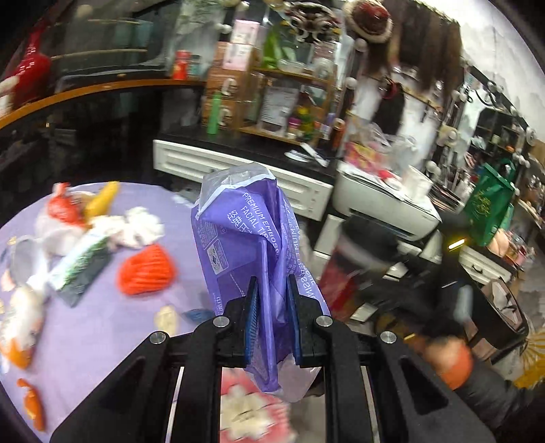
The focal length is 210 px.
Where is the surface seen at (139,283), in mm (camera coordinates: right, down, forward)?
(-166, 67, 214)

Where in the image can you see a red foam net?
[146,269]

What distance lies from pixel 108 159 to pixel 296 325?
5.574ft

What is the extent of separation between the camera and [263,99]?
2.620 feet

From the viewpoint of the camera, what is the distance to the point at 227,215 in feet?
0.398

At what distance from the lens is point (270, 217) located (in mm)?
121

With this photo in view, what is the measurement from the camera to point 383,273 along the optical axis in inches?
6.85

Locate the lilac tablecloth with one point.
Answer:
[102,324]

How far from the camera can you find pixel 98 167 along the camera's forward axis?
3.507 ft

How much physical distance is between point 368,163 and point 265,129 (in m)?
0.463

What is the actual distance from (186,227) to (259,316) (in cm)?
30.6

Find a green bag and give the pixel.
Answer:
[487, 204]

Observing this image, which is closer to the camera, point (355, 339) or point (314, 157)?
point (355, 339)

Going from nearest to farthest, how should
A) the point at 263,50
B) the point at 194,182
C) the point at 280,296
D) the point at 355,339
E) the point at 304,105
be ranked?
the point at 355,339, the point at 280,296, the point at 263,50, the point at 304,105, the point at 194,182

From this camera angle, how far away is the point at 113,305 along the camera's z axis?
203 millimetres

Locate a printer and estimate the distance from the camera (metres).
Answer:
(385, 201), 0.598 metres

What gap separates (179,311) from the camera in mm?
231

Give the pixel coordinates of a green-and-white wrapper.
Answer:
(80, 262)

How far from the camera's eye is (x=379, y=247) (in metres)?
0.195

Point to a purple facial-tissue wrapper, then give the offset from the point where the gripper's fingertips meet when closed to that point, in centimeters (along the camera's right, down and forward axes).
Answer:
(238,232), offset (-2.0, -3.3, -1.1)

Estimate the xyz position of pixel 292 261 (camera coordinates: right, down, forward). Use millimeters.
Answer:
(11, 19, 121)

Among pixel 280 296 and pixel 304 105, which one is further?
pixel 304 105

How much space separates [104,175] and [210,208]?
5.289ft
